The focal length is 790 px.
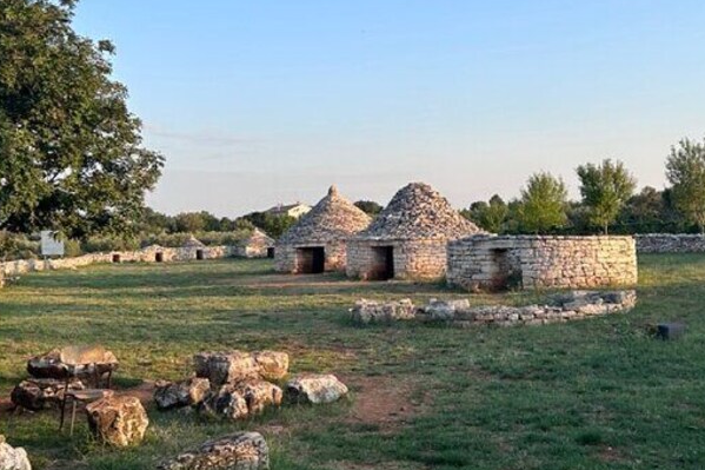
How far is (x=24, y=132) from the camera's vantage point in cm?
734

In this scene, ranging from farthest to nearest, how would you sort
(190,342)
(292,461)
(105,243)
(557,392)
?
(105,243) → (190,342) → (557,392) → (292,461)

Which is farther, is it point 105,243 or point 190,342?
point 105,243

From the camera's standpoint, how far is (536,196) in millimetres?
41302

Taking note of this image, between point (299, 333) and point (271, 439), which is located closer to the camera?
point (271, 439)

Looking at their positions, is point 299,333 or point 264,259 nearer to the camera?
point 299,333

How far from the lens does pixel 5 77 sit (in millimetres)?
7595

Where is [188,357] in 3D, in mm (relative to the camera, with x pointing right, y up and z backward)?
(-2629, -1978, -12951)

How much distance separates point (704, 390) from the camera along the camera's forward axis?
29.4ft

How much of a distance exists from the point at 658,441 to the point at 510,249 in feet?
50.4

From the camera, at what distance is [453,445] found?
7.35m

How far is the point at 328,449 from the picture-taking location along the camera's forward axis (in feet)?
24.3

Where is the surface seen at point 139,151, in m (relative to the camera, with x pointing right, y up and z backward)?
(-2.56, 1.01, -9.80)

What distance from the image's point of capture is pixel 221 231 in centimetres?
7565

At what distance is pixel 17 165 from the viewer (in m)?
7.03

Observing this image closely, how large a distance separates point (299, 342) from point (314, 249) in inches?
846

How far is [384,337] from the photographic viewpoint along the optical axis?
14.4 meters

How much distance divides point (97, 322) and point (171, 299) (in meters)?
5.22

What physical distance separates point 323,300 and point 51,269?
2724 centimetres

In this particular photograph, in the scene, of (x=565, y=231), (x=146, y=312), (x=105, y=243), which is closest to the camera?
(x=146, y=312)

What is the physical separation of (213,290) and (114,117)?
17.7m

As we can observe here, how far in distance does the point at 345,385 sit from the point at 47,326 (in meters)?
9.89

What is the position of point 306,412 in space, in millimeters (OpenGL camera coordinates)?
(-503, -1964, -8765)
